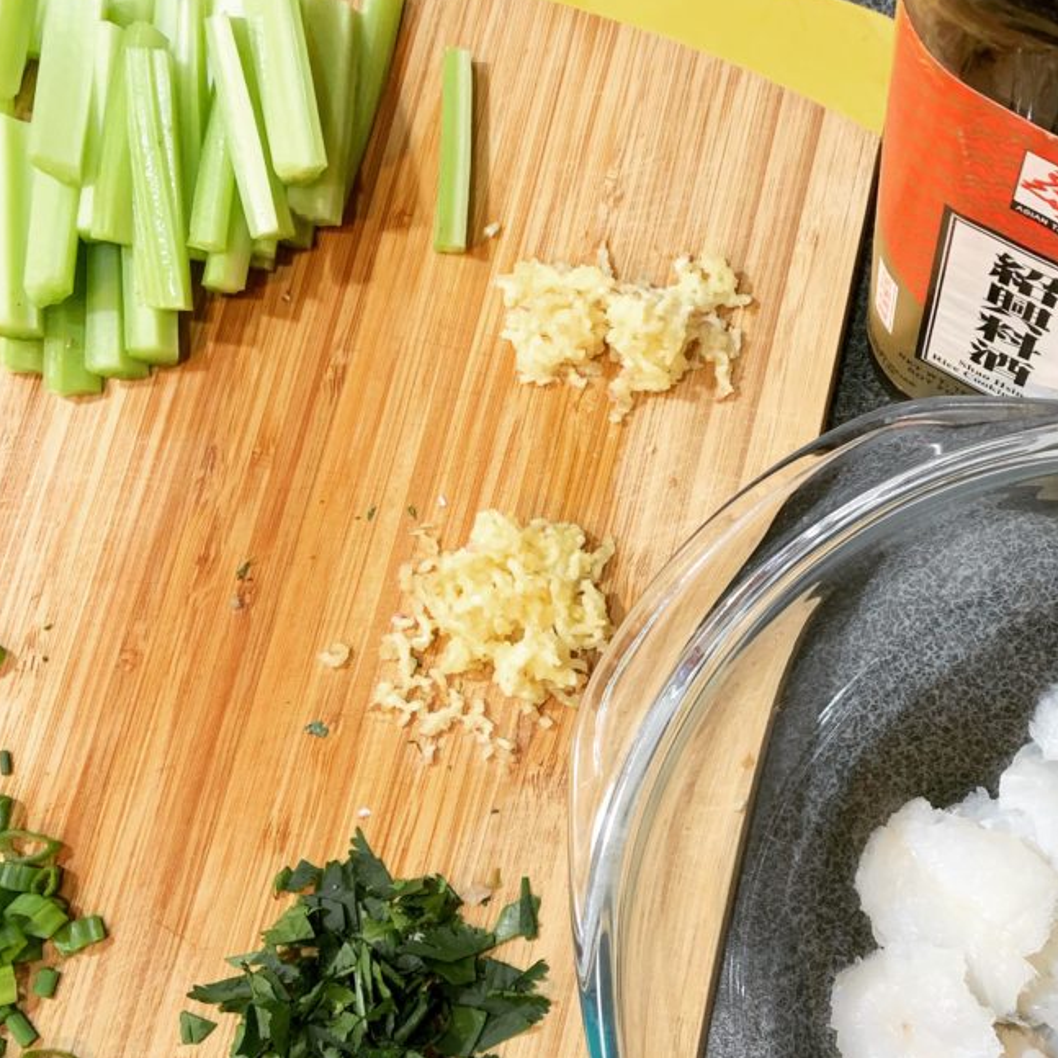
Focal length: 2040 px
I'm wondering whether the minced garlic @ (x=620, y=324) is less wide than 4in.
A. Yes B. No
A
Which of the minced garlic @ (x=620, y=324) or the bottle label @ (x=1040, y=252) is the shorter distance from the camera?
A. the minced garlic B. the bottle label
B
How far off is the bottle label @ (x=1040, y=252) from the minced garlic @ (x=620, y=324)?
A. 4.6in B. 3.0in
A
